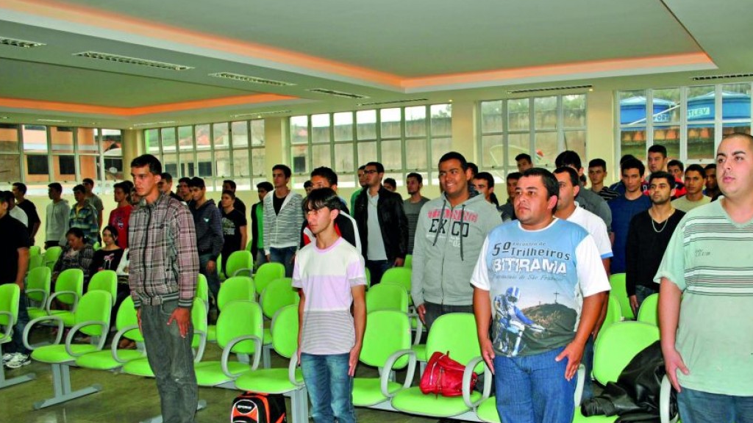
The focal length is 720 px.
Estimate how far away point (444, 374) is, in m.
3.777
